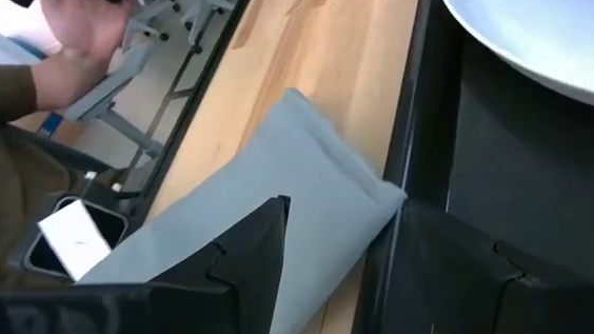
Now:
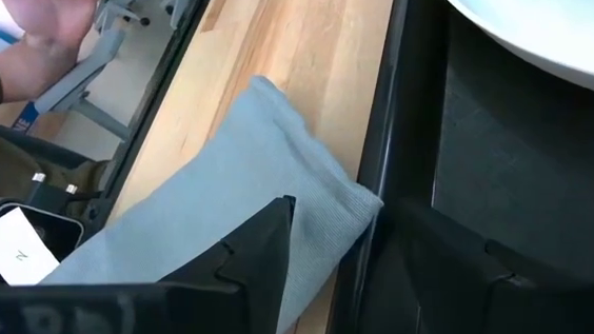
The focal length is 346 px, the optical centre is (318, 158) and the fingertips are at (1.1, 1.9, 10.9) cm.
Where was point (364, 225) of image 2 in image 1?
[390, 214]
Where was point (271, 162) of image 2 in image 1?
[305, 162]
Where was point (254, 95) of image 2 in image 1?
[287, 105]
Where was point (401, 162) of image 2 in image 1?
[422, 163]
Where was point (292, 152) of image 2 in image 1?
[324, 153]
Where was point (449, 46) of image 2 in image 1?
[462, 64]
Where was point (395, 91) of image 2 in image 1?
[416, 101]
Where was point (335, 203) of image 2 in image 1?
[363, 196]
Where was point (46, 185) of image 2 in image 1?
[96, 183]
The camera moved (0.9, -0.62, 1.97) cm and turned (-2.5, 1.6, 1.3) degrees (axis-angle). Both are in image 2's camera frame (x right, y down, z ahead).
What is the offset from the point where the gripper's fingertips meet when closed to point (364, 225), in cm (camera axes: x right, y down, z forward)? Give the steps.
Same point in image 1: (390, 214)
Lens distortion: small
Corrected for the turn = (390, 214) rotated by (2.5, -1.6, -1.3) degrees = (381, 197)
Parallax in y = 197 - 225 = -28 px
Pixels from centre = 197 - 158 = 39 px
Depth = (focal length × move down - pixels from centre × move ahead) / parallax = (346 × (-0.62) - 39 × 1.97) / (-28) = (-214.52 - 76.83) / (-28) = -291.35 / (-28) = 10.4 cm
Right of the camera = (x - centre x) × depth / focal length = (364 - 318) × 10.4 / 346 = 1.4 cm
Down from the camera = (y - centre y) × depth / focal length = (225 - 158) × 10.4 / 346 = 2.0 cm
From the fingertips = (right, down, depth) - fingertips = (1.4, 2.0, 10.4) - (1.1, 1.9, 10.9) = (0.3, 0.1, -0.5) cm
Would closing now pinch that exact spot? yes
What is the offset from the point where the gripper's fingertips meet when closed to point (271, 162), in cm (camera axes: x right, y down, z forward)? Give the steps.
Same point in image 1: (305, 162)
Lens distortion: small
Corrected for the turn = (305, 162) rotated by (2.5, -1.6, -1.3) degrees = (295, 147)
Parallax in x = 295 - 271 = 24 px
Pixels from centre = 295 - 318 = -23 px
Depth = (focal length × move right - pixels from centre × move ahead) / parallax = (346 × 0.9 - (-23) × 1.97) / 24 = (311.4 - (-45.31)) / 24 = 356.71 / 24 = 14.9 cm
Right of the camera = (x - centre x) × depth / focal length = (271 - 318) × 14.9 / 346 = -2.0 cm
Down from the camera = (y - centre y) × depth / focal length = (162 - 158) × 14.9 / 346 = 0.2 cm
From the fingertips = (right, down, depth) - fingertips = (-2.0, 0.2, 14.9) - (1.1, 1.9, 10.9) = (-3.1, -1.7, 4.0) cm
Would closing now pinch that exact spot? no
